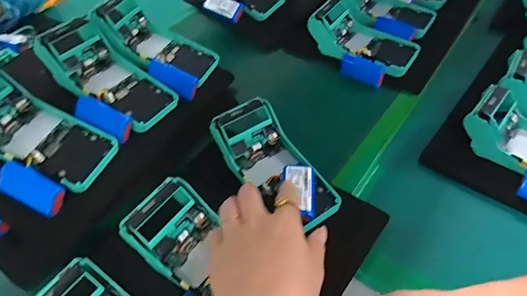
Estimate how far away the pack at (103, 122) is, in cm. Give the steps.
Edge pixels: (76, 101), (130, 133)
Physical span ≈ 7.6 cm
Span in the image = √((130 - 76)² + (133 - 101)²) = 63 px
Focal length ≈ 390 px
Distance from the camera = focal length · physical span / span in the image = 390 · 7.6 / 63 = 47.0 cm
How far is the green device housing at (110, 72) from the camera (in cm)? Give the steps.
Edge pixels: (49, 29), (157, 122)
Physical span ≈ 18.8 cm
Span in the image = √((157 - 49)² + (122 - 29)²) = 143 px
Distance from the camera = focal length · physical span / span in the image = 390 · 18.8 / 143 = 51.3 cm
